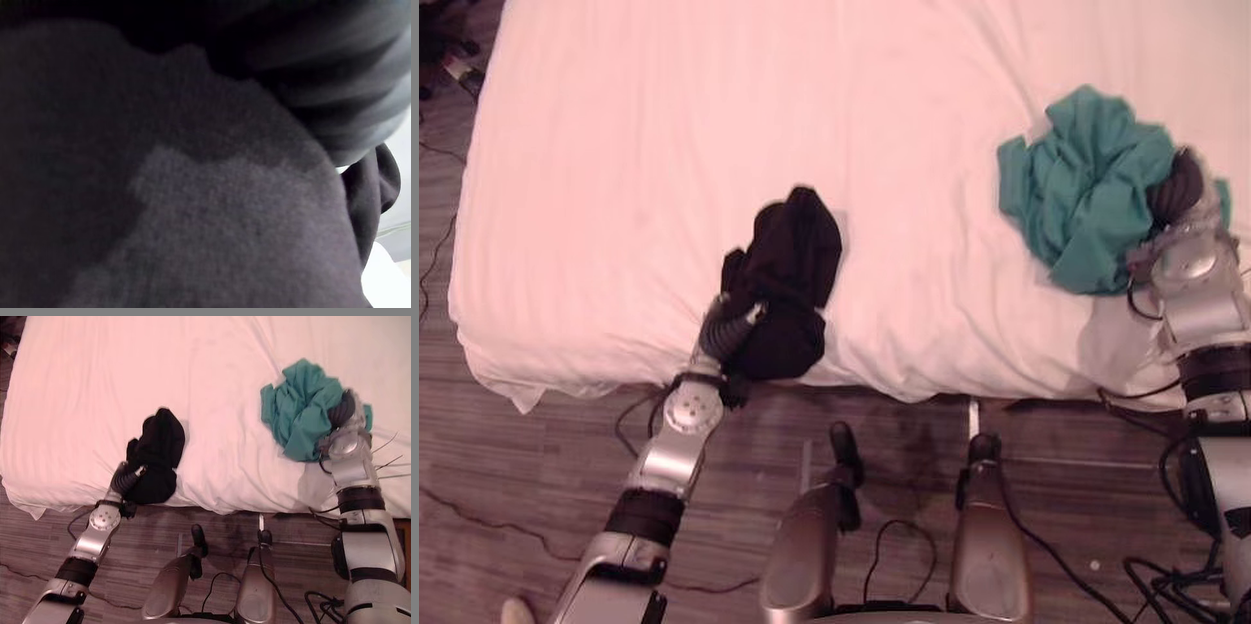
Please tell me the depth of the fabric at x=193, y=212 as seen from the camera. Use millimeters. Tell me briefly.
Depth: 55 millimetres.

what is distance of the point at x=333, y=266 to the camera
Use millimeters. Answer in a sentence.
The depth is 57 millimetres.

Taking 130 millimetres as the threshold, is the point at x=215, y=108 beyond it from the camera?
No.

